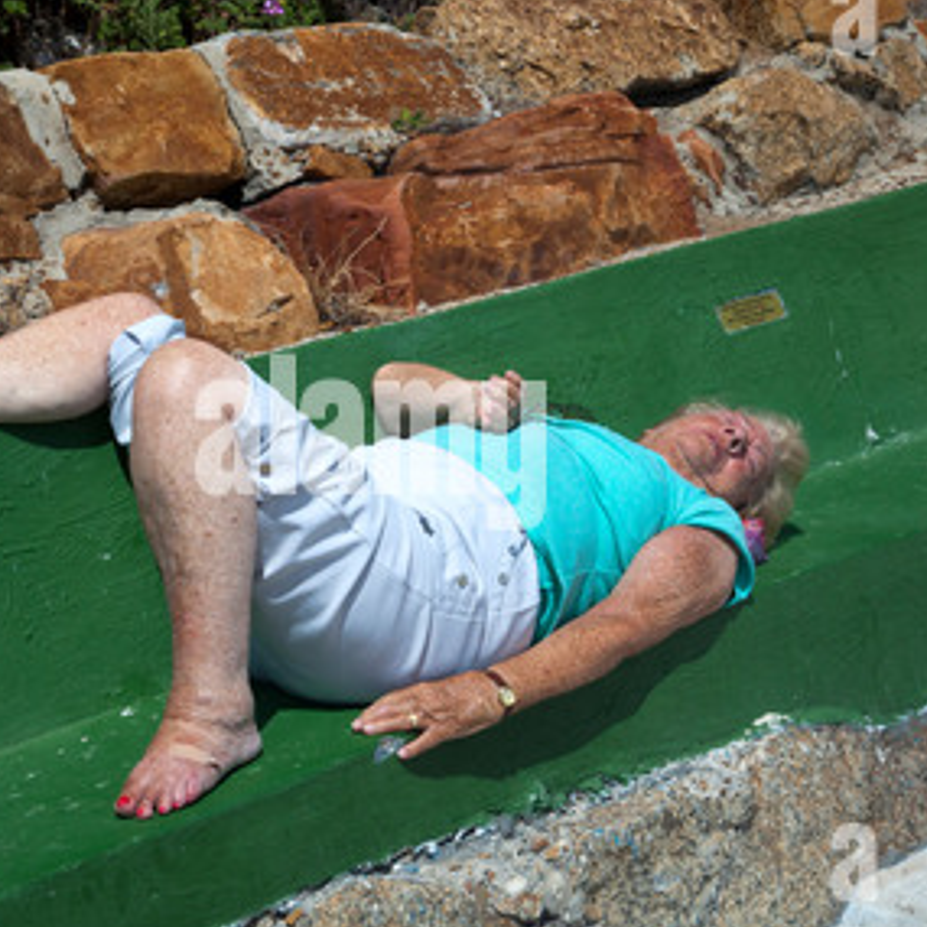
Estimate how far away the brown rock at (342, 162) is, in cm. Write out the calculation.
Edge pixels: (304, 161), (373, 169)
True size ≈ 16.5 cm
Size in pixels = √((373 − 304)² + (169 − 161)²) = 69 px
Focal length ≈ 1670 px
Depth = focal length × true size ÷ size in pixels = 1670 × 16.5 ÷ 69 = 399.3 cm
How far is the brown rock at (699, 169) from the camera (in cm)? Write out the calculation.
Edge pixels: (687, 127), (718, 197)
True size ≈ 20.4 cm
Size in pixels = √((718 − 687)² + (197 − 127)²) = 77 px
Depth = focal length × true size ÷ size in pixels = 1670 × 20.4 ÷ 77 = 442.4 cm
